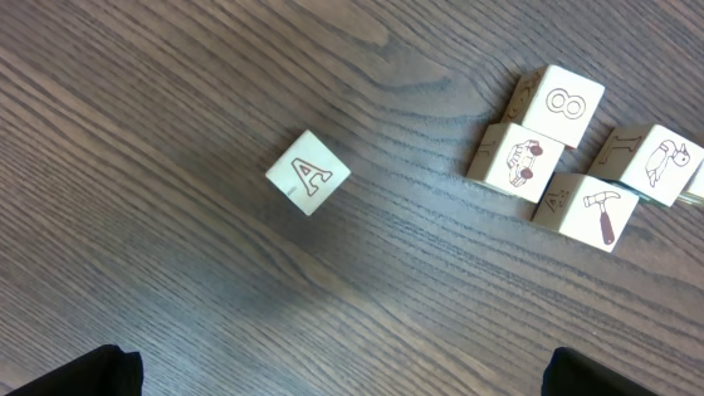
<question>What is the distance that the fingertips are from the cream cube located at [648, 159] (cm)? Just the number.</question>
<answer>19.5</answer>
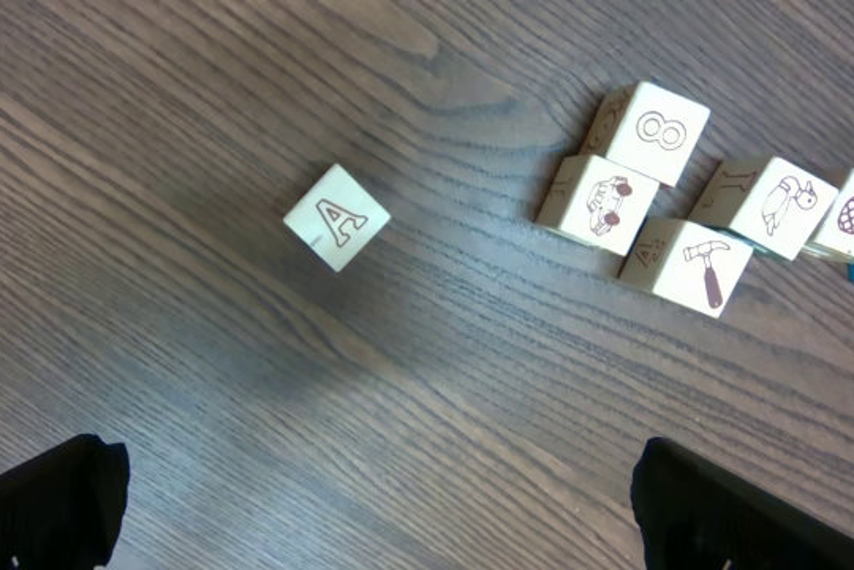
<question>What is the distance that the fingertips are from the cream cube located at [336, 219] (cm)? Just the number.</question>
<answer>11.5</answer>
